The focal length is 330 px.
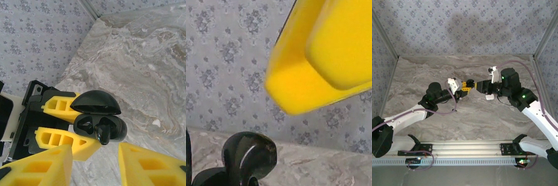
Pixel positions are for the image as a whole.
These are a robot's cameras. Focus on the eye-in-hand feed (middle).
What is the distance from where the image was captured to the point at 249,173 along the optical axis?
0.092 m

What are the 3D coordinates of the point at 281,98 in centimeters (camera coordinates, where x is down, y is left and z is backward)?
(0.2, -0.1, -11.5)

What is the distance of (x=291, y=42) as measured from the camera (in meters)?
0.120

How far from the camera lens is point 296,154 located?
0.637 m

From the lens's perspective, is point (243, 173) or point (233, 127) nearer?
point (243, 173)

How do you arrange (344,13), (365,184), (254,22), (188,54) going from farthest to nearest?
(188,54) > (254,22) > (365,184) > (344,13)

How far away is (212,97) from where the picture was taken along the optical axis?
0.781 metres

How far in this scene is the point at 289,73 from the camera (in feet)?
0.376

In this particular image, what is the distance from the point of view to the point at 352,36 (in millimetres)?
81

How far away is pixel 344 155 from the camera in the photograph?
642 mm

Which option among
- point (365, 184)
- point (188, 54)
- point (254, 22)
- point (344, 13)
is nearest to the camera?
point (344, 13)

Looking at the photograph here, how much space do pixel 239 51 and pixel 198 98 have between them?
0.166 m

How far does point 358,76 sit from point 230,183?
1.71 inches

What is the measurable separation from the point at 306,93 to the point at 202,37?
25.78 inches

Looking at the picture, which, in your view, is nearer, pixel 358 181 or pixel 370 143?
pixel 358 181

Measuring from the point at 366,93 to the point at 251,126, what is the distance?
0.263 m

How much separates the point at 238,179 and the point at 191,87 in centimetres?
72.7

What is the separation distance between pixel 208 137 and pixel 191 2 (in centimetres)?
29.5

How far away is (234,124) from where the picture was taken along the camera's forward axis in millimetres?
791

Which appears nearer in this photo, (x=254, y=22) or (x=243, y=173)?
(x=243, y=173)

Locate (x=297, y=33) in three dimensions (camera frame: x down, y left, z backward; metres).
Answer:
(-0.021, -0.006, -0.122)

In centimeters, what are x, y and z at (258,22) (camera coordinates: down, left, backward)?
(-14.2, 4.3, -69.2)

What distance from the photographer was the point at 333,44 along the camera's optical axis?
8.2 cm
